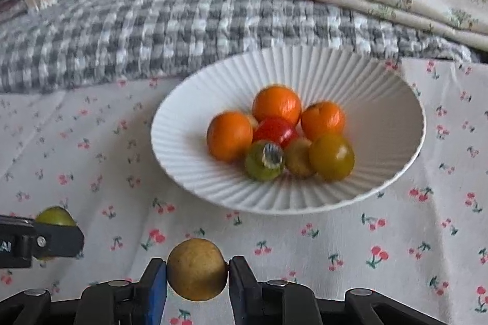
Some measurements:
Operator: If a robot cleared objects in order of distance from the camera, farthest first, would the green fruit at pixel [266, 158] be cleared before the brownish-yellow round fruit at pixel [197, 267]?
Robot: Yes
Operator: If a cord tied at the lens exactly reached the brownish-yellow round fruit at pixel [197, 267], would it be too short for the green fruit at pixel [266, 158]?
Robot: Yes
